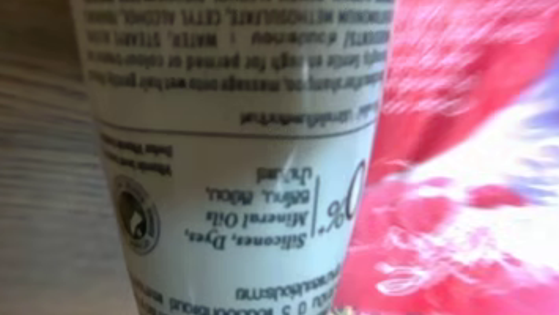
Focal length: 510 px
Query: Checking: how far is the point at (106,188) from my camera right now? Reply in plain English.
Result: Somewhere near 159 mm.
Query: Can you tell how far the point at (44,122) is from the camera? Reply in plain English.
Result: Close to 144 mm.
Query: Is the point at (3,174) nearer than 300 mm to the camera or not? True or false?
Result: True
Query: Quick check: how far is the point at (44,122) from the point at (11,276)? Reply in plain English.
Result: The distance is about 62 mm.
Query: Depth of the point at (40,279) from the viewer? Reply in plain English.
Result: 171 mm.
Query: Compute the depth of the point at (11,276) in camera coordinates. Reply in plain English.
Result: About 168 mm.
